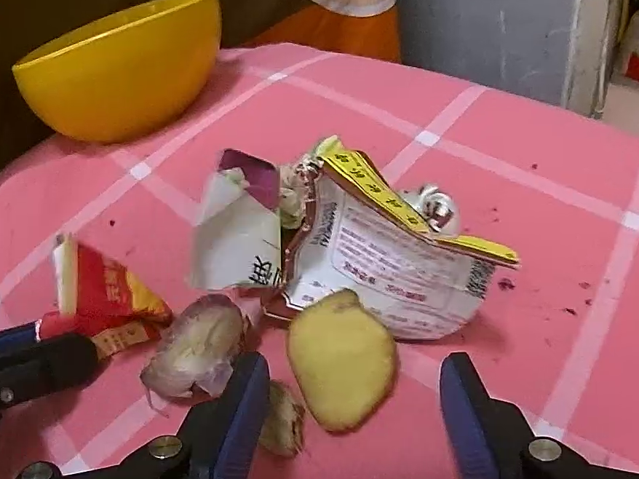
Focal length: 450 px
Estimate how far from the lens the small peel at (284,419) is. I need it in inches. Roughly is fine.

The depth is 5 inches.

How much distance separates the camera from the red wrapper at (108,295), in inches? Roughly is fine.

5 inches or so.

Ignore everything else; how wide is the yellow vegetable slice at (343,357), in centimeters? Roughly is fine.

3 centimeters wide.

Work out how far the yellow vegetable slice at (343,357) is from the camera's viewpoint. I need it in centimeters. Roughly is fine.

13 centimeters from the camera.

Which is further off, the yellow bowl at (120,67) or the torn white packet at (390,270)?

The yellow bowl is farther.

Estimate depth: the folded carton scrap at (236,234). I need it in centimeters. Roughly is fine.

13 centimeters from the camera.

